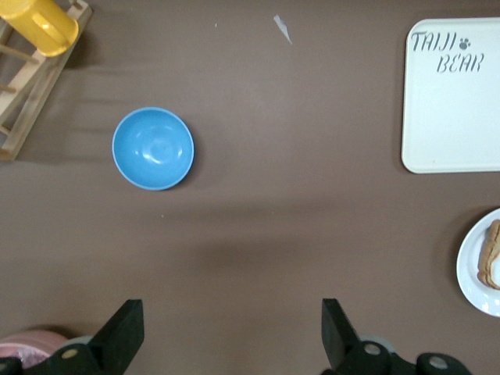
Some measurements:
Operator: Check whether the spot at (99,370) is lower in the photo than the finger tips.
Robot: Yes.
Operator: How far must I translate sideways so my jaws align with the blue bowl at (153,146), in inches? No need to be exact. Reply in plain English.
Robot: 6 in to the left, roughly.
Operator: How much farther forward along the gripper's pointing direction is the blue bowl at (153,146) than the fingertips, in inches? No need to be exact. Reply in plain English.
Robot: Approx. 15 in.
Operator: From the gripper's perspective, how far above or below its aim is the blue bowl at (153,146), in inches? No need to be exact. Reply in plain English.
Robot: 4 in up.
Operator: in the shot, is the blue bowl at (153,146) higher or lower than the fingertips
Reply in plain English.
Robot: The blue bowl at (153,146) is higher in the shot.
